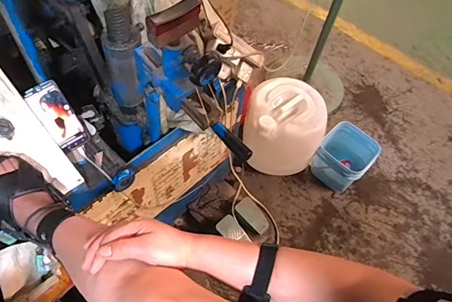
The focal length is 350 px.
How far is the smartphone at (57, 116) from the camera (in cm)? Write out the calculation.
Edge pixels: (35, 86), (79, 146)
Real span across the line of sight ~ 16.8 cm
Span in the image = sqrt((79 - 35)**2 + (146 - 86)**2) = 74 px
Distance = focal length * real span / span in the image = 350 * 16.8 / 74 = 79.5 cm
